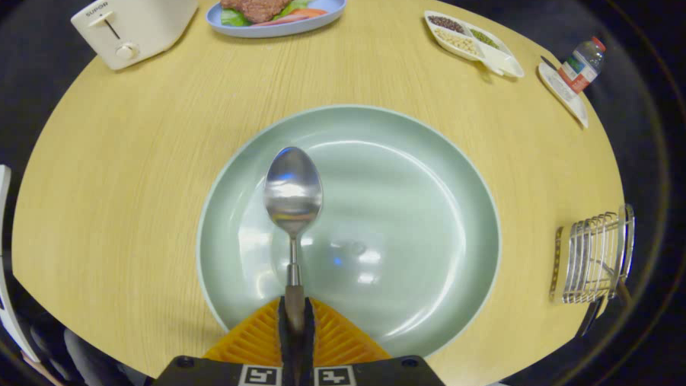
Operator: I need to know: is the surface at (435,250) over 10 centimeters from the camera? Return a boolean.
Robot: True
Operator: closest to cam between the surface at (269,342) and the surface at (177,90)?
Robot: surface at (269,342)
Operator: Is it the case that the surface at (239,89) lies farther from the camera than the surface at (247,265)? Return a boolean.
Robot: True
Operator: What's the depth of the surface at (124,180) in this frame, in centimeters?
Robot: 16.5
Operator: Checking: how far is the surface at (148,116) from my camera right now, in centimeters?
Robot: 19.1
